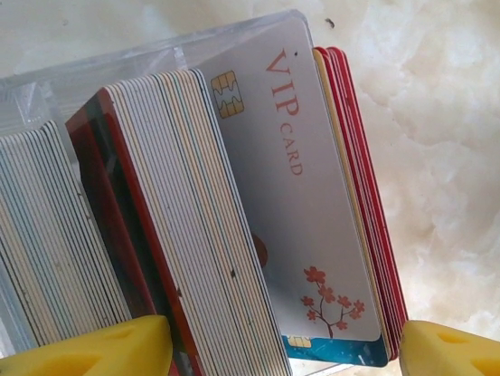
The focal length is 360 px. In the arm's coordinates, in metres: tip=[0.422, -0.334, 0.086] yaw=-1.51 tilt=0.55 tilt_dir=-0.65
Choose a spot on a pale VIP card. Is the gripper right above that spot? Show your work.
Pale VIP card: at (264, 81)
Where the gripper would land: (286, 336)
Offset right in the image ~ -0.006 m
Offset up in the image ~ 0.065 m
Image right, in the arm's axes = (cos(yaw), sin(yaw)) = (cos(-1.51), sin(-1.51)) = (0.061, -0.998)
Image up, in the arm's axes = (-sin(yaw), cos(yaw)) = (0.998, 0.061)
Move = offset right * image right + offset up * image up = -0.006 * (0.061, -0.998) + 0.065 * (0.998, 0.061) = (0.065, 0.010) m
Goal = tip + move = (0.422, -0.334) + (0.065, 0.010) = (0.487, -0.324) m
Length of the move = sqrt(0.065**2 + 0.010**2) = 0.066 m
Lined up (within 0.02 m)? 0.066 >= 0.02, so no
